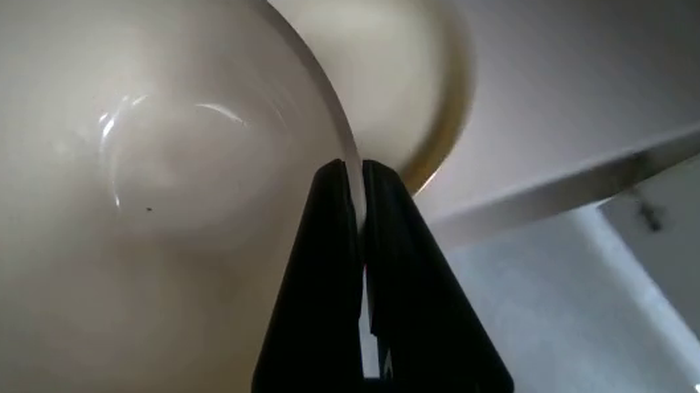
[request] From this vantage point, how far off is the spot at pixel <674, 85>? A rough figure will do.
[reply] approximately 8 inches
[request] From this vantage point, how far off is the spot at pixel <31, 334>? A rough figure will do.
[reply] approximately 6 inches
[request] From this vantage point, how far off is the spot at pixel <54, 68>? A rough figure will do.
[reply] approximately 6 inches
